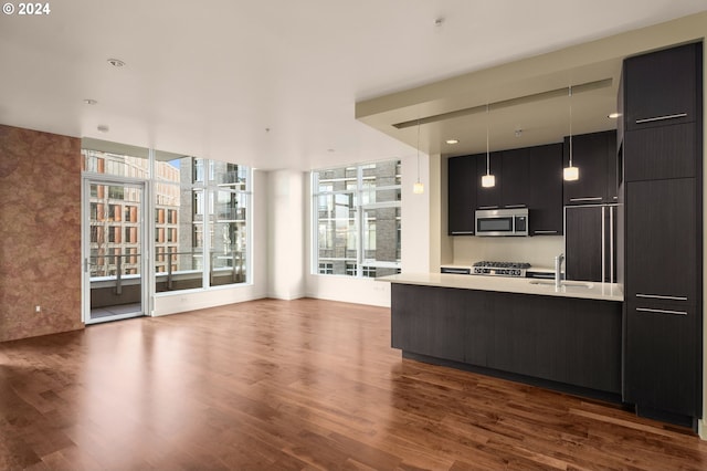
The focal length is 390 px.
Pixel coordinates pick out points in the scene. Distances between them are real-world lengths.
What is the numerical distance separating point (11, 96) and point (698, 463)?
21.6 ft

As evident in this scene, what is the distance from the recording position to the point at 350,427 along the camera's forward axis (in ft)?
9.11

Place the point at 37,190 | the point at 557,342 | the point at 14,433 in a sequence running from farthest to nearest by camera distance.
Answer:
the point at 37,190 → the point at 557,342 → the point at 14,433

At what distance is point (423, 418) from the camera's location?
2910 mm

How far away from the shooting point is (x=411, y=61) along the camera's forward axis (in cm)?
334

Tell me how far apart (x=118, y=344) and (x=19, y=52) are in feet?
11.1

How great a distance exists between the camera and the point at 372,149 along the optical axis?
657 cm

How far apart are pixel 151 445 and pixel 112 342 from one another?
3.09 metres

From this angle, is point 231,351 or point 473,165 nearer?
point 231,351

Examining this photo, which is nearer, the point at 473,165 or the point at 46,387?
the point at 46,387

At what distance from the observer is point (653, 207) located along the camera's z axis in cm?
283

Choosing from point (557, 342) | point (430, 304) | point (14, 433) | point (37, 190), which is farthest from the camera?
point (37, 190)

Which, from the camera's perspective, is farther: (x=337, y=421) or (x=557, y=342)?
(x=557, y=342)

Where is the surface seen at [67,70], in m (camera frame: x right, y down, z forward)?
(-2.55, -1.47, 3.45)

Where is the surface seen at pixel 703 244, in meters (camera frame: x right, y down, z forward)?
(2.40, 0.06, 2.66)

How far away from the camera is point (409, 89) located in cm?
391

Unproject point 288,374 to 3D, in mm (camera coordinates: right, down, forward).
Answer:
(-644, 1381, 3852)

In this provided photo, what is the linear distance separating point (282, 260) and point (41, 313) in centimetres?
423

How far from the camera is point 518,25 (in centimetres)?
279

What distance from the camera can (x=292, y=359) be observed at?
431 cm

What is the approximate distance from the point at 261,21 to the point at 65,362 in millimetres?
4081

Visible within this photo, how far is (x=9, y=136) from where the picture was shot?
5020 millimetres

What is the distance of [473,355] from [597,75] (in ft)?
8.93
